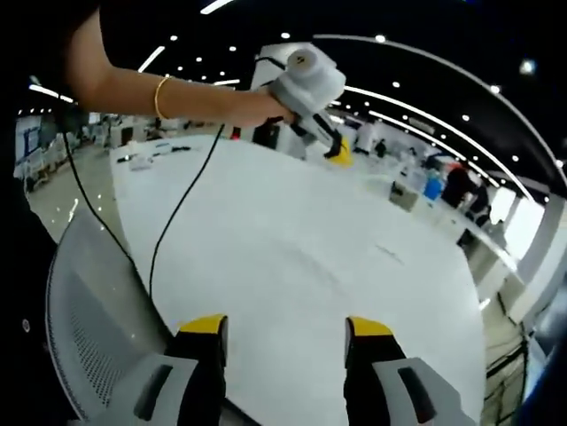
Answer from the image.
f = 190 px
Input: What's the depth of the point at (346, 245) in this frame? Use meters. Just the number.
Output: 0.528
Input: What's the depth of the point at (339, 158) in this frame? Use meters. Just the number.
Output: 0.279
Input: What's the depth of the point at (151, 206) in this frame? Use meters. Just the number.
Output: 0.456
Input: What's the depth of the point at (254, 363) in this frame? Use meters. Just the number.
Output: 0.215
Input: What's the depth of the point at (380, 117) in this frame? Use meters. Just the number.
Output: 4.282
